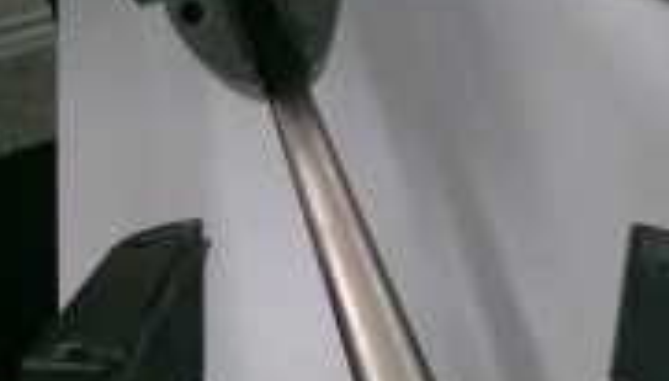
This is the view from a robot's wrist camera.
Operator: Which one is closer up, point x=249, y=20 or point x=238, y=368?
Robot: point x=249, y=20
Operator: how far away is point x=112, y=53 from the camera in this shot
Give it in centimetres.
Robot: roughly 25.6 centimeters
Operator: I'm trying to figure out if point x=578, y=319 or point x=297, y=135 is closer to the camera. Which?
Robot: point x=297, y=135
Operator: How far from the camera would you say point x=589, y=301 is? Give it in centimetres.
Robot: roughly 18.0 centimeters
